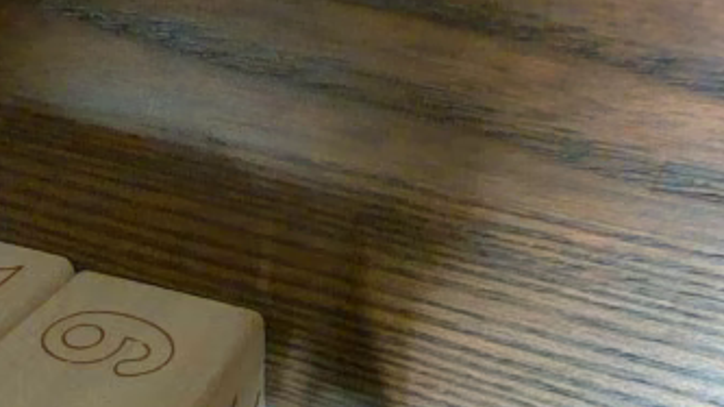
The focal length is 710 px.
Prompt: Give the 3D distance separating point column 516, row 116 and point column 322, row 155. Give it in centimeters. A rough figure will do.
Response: approx 2 centimeters

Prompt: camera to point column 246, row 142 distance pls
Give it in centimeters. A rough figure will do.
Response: I'd estimate 9 centimeters.

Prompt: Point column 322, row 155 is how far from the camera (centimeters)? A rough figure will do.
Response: Approximately 8 centimeters.

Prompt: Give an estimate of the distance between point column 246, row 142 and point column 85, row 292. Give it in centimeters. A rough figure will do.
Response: 3 centimeters or so.

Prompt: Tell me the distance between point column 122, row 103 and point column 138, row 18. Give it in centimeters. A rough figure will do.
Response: Just about 1 centimeter.

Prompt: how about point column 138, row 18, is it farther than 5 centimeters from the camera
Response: yes

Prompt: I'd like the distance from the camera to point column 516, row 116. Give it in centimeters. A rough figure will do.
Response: The camera is 8 centimeters from point column 516, row 116.

